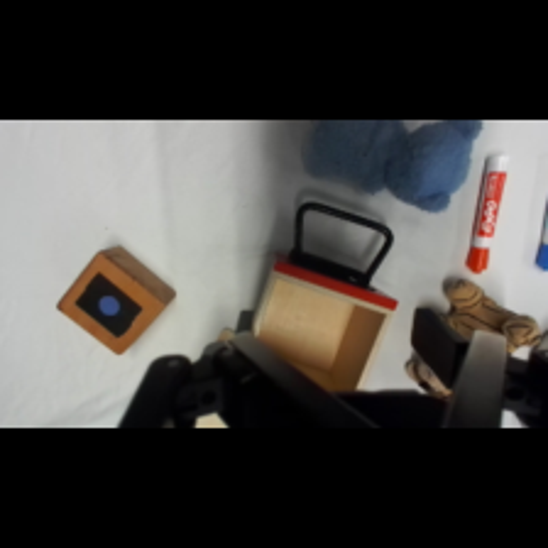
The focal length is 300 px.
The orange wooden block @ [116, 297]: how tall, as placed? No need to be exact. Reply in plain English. I'd say 4 cm.
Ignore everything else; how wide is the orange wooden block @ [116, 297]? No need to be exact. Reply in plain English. Probably around 9 cm.
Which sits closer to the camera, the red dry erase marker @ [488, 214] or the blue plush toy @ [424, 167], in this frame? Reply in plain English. The blue plush toy is closer to the camera.
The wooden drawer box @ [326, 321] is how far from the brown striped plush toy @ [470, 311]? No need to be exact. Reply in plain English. About 16 cm, straight-line.
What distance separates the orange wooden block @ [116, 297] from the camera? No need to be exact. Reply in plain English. It's 32 cm away.
